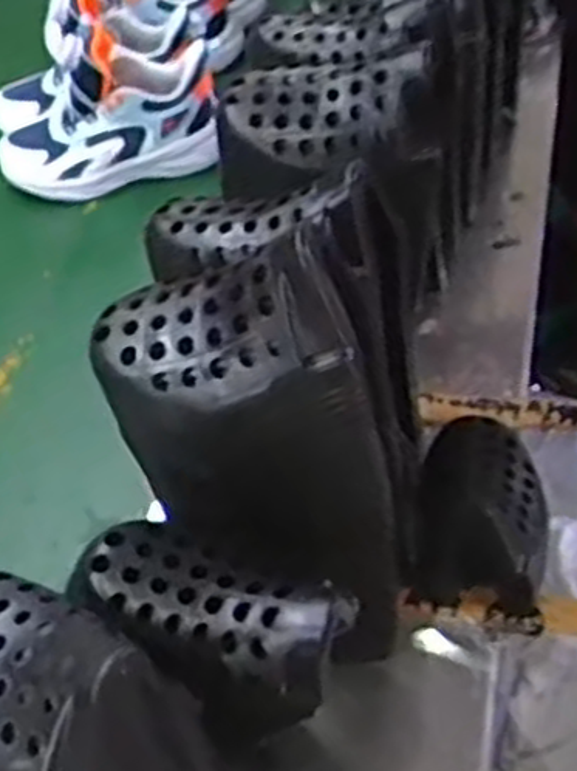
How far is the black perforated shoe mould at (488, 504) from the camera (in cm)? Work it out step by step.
Edges: (500, 423), (500, 609)
True size ≈ 11.2 cm
Size in pixels = 609 − 423 = 186 px
Focal length ≈ 1020 px
Depth = focal length × true size / size in pixels = 1020 × 11.2 / 186 = 61.4 cm
